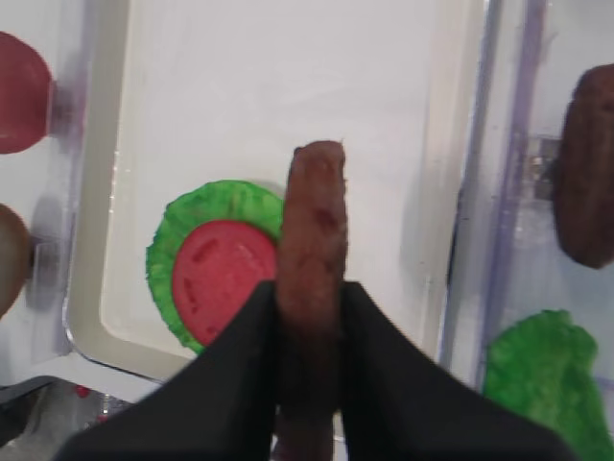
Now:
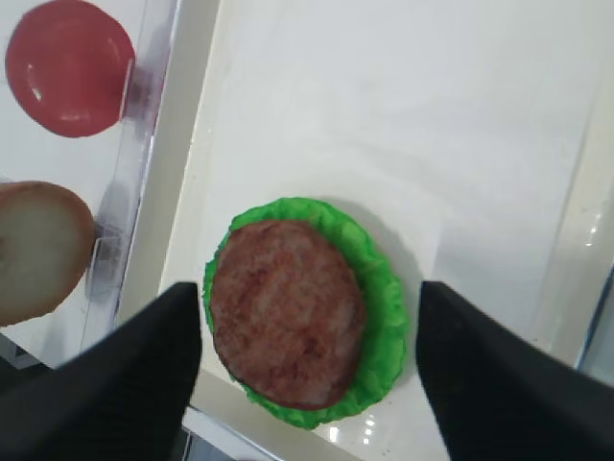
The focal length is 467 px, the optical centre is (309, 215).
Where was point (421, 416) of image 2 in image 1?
hidden
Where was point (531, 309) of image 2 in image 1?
[409, 239]
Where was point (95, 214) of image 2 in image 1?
[29, 226]
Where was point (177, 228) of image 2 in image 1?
[112, 228]
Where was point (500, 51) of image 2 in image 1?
[360, 49]
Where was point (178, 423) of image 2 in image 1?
on the gripper
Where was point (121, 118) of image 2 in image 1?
[46, 136]
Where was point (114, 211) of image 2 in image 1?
[48, 221]
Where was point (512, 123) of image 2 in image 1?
[376, 102]
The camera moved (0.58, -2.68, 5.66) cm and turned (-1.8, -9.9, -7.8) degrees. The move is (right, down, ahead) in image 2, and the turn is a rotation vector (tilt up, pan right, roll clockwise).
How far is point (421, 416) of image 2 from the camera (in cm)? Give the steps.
Same point in image 1: hidden, so can't triangulate
Estimated depth ≈ 24.8 cm
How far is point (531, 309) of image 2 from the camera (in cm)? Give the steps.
Same point in image 1: (409, 239)
Lens distortion: small
Without the rotation = (409, 239) rotated by (1.8, 9.9, 7.8) degrees = (494, 245)
Shift in y = 245 - 309 = -64 px
Pixels from centre = 245 - 215 = 30 px
Depth = (focal length · move down - pixels from centre · move ahead) / shift = (467 · (-2.68) - 30 · 5.66) / (-64) = (-1251.56 - 169.8) / (-64) = -1421.36 / (-64) = 22.2 cm
